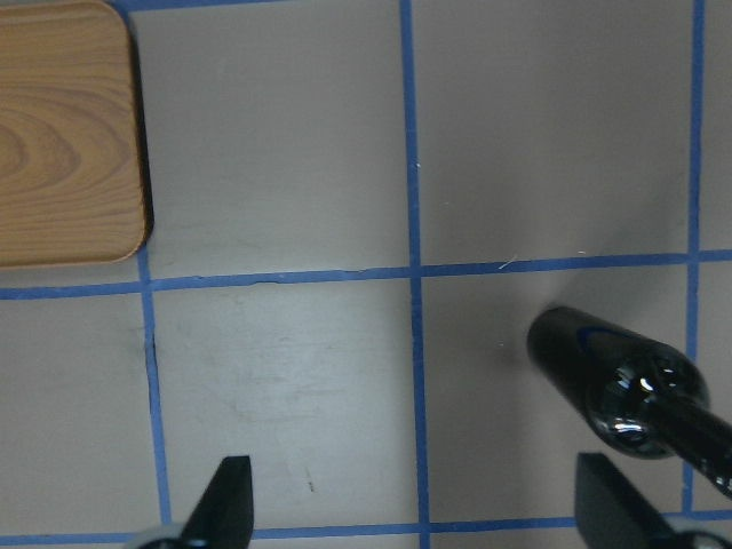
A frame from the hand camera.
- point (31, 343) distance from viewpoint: 47.9 cm
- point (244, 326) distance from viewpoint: 47.3 cm
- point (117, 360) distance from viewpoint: 47.9 cm
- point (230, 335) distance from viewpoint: 47.4 cm
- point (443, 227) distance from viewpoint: 46.0 cm
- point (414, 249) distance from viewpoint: 46.3 cm
